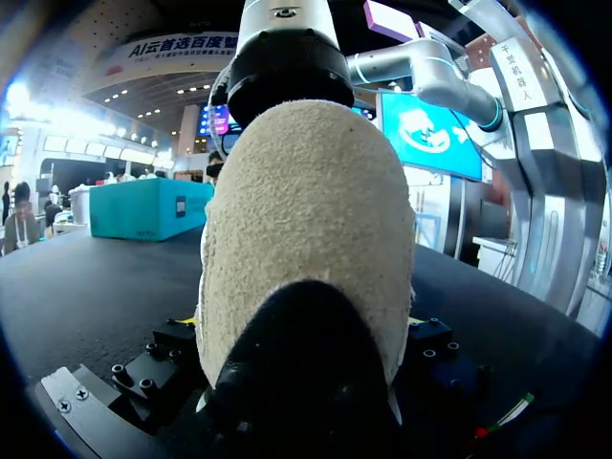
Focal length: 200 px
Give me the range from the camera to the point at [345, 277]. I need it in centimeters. 5.8 centimeters
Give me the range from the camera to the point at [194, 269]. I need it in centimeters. 24.9 centimeters
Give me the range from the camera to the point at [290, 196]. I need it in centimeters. 6.2 centimeters
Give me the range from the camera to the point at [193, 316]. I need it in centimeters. 14.0 centimeters
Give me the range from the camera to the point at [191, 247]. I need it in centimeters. 34.9 centimeters
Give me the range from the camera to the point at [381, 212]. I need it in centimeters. 6.6 centimeters
